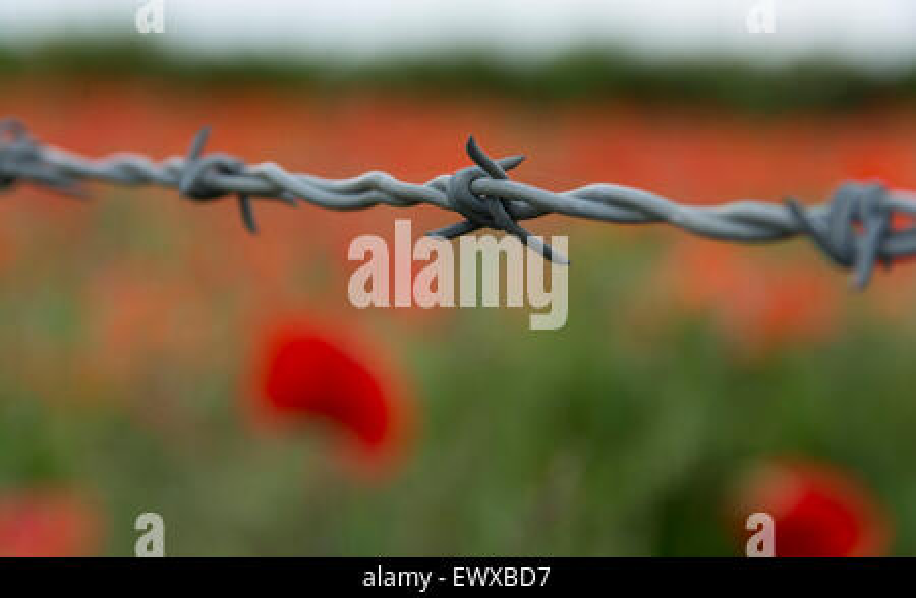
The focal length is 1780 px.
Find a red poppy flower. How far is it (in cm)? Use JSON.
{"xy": [334, 387], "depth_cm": 75.9}
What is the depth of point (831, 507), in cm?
70.3
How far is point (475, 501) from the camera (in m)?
0.858
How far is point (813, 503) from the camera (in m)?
0.707
